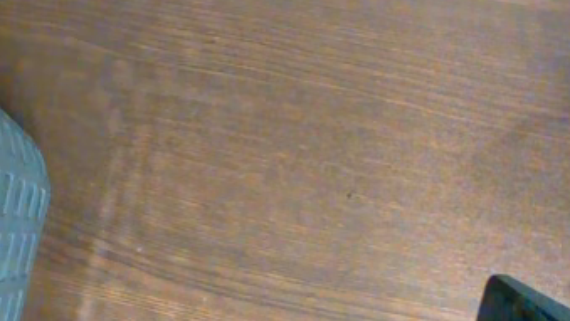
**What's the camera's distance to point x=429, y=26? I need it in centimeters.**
44.4 centimeters.

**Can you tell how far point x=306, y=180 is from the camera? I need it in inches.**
16.4 inches.

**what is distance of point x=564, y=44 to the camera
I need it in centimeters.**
44.5 centimeters.

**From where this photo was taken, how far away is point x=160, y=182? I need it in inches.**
16.2 inches.

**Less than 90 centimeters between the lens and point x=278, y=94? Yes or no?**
Yes.

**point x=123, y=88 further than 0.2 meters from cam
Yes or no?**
Yes.

